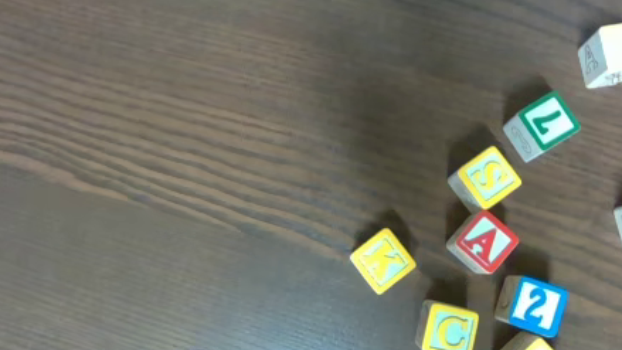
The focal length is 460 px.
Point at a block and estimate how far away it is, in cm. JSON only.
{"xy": [617, 57], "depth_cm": 29.0}
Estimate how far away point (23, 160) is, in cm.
32.7
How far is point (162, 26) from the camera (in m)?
0.34
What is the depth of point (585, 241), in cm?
30.8
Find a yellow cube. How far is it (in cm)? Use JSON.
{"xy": [449, 322], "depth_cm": 27.5}
